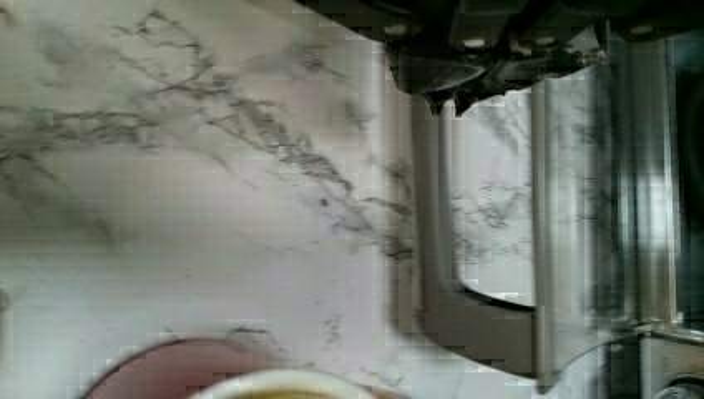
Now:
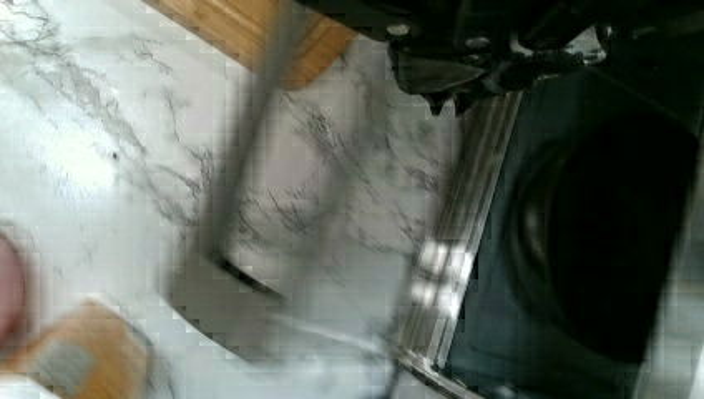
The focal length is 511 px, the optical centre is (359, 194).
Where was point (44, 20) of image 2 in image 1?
[194, 48]
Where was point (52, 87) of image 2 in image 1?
[232, 136]
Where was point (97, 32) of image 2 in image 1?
[259, 50]
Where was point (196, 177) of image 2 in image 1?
[402, 198]
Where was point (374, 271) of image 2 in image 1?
[569, 243]
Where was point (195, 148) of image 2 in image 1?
[392, 166]
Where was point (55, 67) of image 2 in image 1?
[227, 108]
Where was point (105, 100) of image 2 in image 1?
[293, 136]
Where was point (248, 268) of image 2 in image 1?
[474, 283]
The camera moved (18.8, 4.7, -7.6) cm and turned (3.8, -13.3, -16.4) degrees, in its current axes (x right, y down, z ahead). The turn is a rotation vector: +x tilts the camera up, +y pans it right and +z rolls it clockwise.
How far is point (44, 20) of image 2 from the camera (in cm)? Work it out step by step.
Match in image 1: (194, 48)
Lens distortion: small
With the camera's turn undone = (194, 48) rotated by (-3.8, 13.3, 16.4) degrees = (358, 66)
Shift in x = 358 - 44 = 314 px
Pixels from centre = 358 - 359 = -1 px
Depth = (focal length × move right - pixels from centre × move ahead) / shift = (511 × 18.8 - (-1) × (-7.6)) / 314 = (9606.8 - 7.6) / 314 = 9599.2 / 314 = 30.6 cm
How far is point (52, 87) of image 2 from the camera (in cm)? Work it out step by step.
Match in image 1: (232, 136)
Lens distortion: small
With the camera's turn undone = (232, 136) rotated by (-3.8, 13.3, 16.4) degrees = (368, 155)
Shift in x = 368 - 52 = 316 px
Pixels from centre = 368 - 359 = 9 px
Depth = (focal length × move right - pixels from centre × move ahead) / shift = (511 × 18.8 - 9 × (-7.6)) / 316 = (9606.8 - (-68.4)) / 316 = 9675.2 / 316 = 30.6 cm
